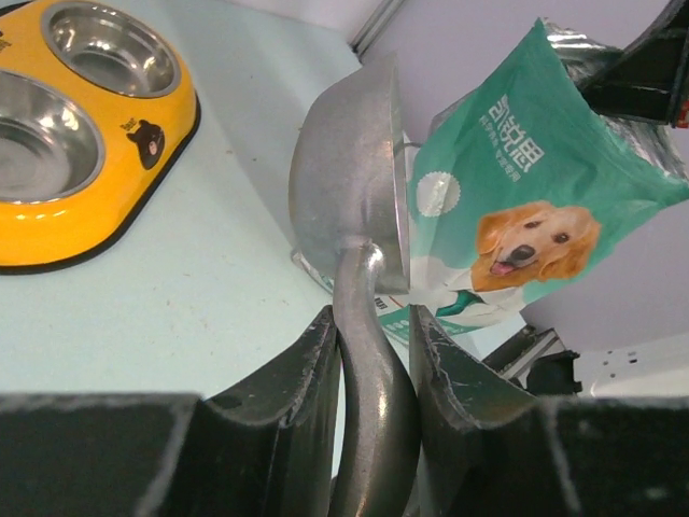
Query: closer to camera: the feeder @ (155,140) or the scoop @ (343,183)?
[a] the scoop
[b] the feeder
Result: [a] the scoop
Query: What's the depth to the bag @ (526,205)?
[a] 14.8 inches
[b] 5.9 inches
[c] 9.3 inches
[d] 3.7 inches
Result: [a] 14.8 inches
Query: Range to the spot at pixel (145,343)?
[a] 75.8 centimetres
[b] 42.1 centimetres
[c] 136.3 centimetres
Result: [b] 42.1 centimetres
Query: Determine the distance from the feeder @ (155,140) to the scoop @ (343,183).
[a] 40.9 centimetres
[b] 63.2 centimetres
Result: [a] 40.9 centimetres
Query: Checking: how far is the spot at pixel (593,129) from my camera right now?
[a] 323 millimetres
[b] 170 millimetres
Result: [a] 323 millimetres
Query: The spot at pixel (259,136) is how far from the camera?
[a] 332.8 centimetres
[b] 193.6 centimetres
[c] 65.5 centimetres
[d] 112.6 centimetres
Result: [c] 65.5 centimetres
